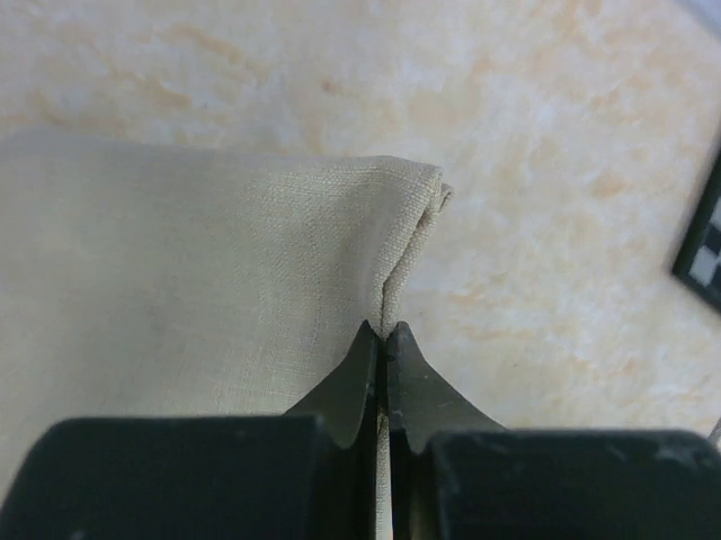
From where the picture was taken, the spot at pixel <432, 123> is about 44.0 cm away.
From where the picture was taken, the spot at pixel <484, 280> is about 46.8 cm away.
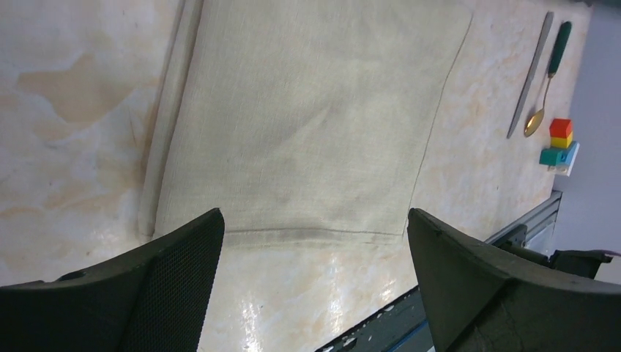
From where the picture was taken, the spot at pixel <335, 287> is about 29.6 cm away.
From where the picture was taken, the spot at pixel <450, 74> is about 33.3 cm away.
